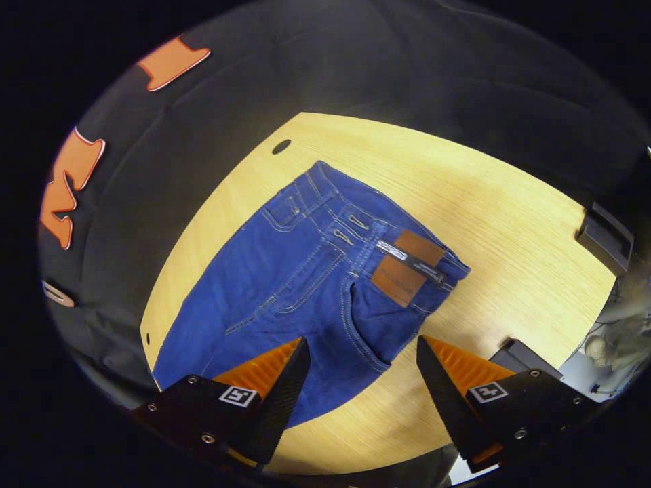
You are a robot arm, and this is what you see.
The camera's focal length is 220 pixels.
Seen from the camera, the point at 249,184 lies at a depth of 43.3 cm.
From where the picture was taken, the point at 400,104 is about 52.8 cm away.
Between the point at 332,215 and the point at 281,144, the one more in the foreground is the point at 332,215.
Along the camera's viewing axis, the point at 420,135 is 26.4 cm out.
